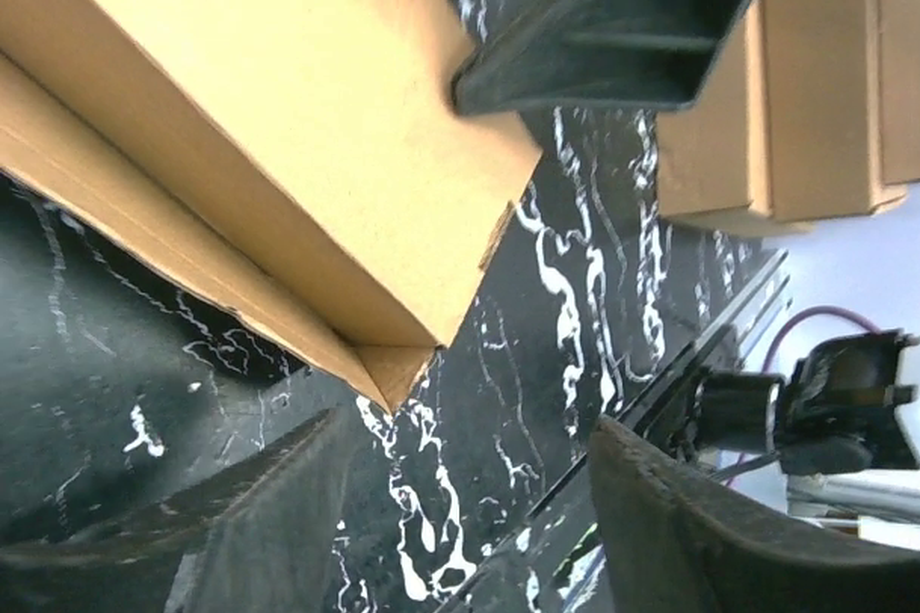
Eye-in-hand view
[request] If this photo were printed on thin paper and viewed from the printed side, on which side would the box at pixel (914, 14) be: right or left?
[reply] Right.
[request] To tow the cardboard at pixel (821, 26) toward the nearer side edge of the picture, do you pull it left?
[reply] No.
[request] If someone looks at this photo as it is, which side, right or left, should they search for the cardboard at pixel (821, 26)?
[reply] Right.
